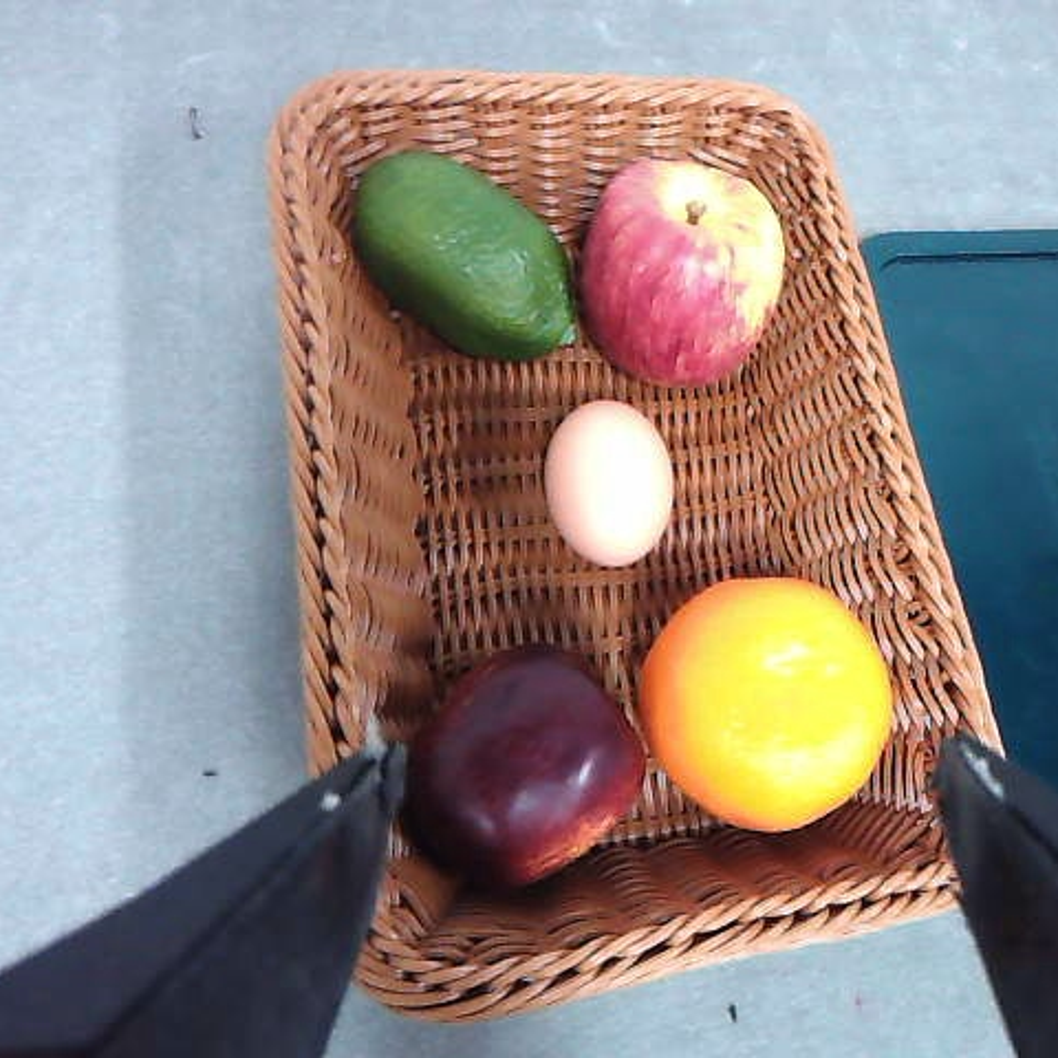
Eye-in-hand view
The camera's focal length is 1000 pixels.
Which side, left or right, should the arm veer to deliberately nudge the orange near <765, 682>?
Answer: Right
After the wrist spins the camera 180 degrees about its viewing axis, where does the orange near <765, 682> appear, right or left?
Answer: Left
